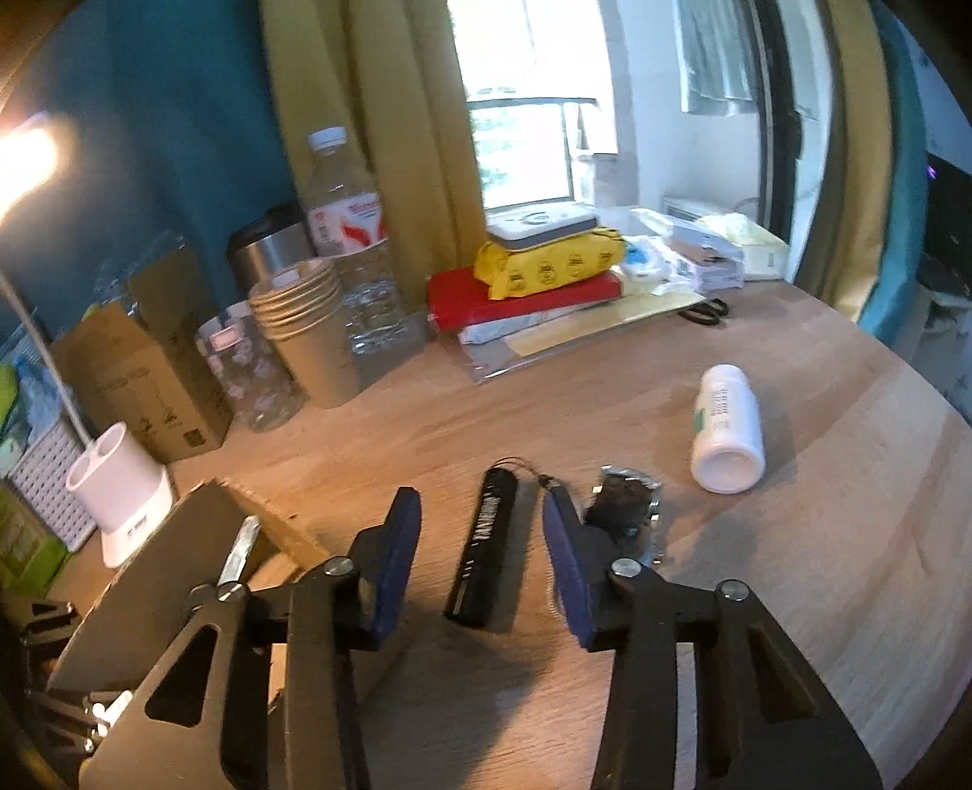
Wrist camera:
### If this photo were rotated 90 degrees clockwise, would the white bottle at (726,432) be above or below the black stick-shaped gadget?
Below.

### Suppose a fan blew on the white bottle at (726,432) from the side that faces away from the centre of the picture. Which way would it get pushed, left or right?
Left.

